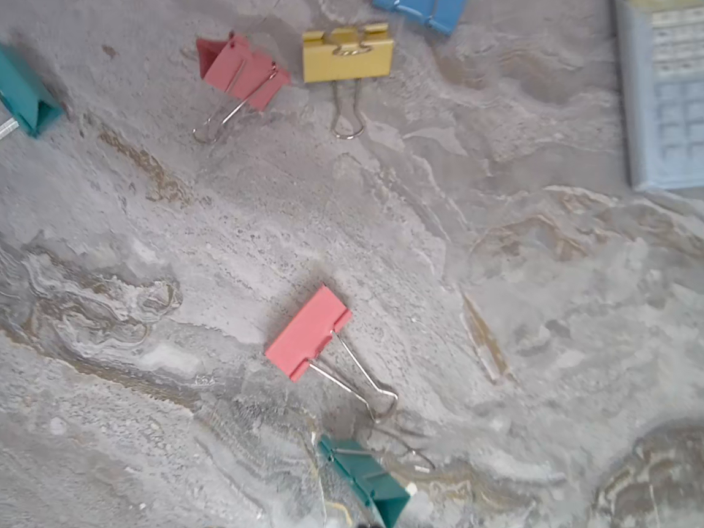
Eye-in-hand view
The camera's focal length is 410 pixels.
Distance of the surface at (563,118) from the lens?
It's roughly 27.2 centimetres from the lens.
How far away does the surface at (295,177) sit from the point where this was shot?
That's 25.5 centimetres.
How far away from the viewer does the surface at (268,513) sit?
Looks like 22.8 centimetres.
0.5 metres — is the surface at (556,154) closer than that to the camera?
yes
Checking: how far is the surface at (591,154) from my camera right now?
About 27.0 centimetres from the camera.
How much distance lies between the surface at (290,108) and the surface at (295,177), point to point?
Best guess: 4.0 centimetres.
